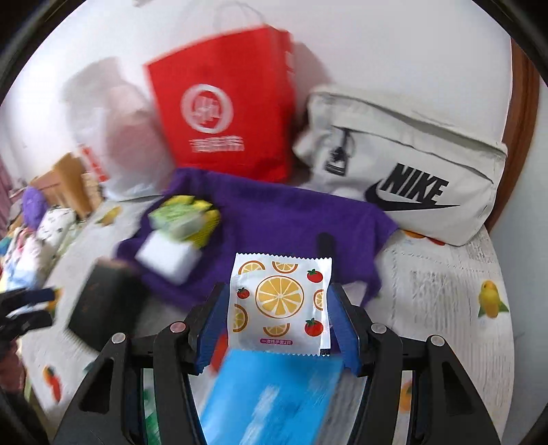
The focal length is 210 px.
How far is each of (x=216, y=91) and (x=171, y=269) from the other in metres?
0.255

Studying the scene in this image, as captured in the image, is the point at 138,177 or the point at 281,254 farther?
the point at 138,177

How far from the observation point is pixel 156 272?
9.07 inches

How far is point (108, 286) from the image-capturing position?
182 mm

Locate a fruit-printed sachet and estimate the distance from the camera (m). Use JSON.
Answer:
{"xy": [279, 301], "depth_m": 0.119}

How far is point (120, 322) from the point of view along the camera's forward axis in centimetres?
18.0

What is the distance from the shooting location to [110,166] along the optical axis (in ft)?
0.976

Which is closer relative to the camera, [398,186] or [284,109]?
[398,186]

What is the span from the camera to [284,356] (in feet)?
0.447

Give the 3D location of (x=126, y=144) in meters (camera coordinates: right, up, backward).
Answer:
(-0.291, 0.168, -0.299)

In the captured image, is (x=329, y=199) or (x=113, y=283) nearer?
(x=113, y=283)

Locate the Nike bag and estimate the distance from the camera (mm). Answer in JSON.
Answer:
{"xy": [404, 164], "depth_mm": 222}

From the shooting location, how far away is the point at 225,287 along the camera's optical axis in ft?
0.357

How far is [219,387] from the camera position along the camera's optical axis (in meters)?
0.123

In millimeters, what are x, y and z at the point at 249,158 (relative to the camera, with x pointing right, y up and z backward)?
(-48, 122, -329)

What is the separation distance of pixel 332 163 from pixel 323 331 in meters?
0.227

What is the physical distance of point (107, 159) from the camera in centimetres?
28.3

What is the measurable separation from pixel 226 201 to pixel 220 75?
203mm

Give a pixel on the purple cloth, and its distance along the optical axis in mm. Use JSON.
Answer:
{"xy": [291, 219], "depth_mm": 308}

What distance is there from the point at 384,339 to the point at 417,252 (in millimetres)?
242
